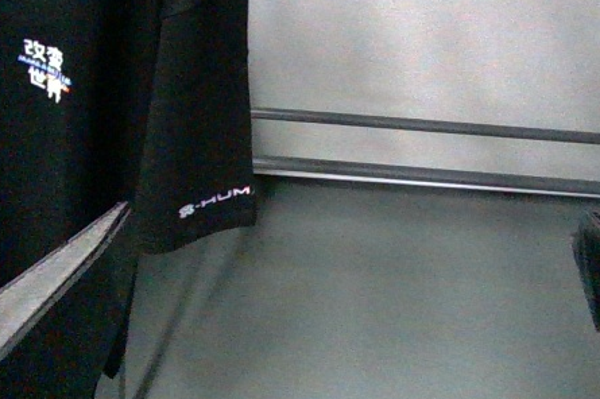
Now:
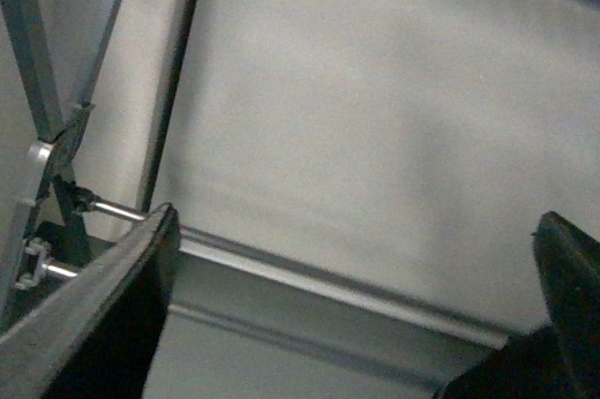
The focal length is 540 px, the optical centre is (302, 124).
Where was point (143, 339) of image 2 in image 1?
on the gripper
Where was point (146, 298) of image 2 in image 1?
on the gripper
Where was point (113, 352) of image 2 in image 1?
on the gripper
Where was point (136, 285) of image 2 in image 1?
on the gripper
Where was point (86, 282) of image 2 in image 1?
on the gripper
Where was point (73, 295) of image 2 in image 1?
on the gripper
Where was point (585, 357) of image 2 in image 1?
on the gripper
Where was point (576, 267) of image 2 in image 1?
on the gripper
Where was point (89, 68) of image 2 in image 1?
out of view
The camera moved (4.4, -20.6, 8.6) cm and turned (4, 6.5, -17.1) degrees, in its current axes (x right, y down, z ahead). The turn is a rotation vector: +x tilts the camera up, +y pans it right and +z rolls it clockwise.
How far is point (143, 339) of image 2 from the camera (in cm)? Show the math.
In image 1: it moves with the camera, so can't triangulate
Depth by eye ≈ 8.5 cm
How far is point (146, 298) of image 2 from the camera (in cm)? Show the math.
In image 1: it moves with the camera, so can't triangulate
Depth by eye ≈ 8.4 cm
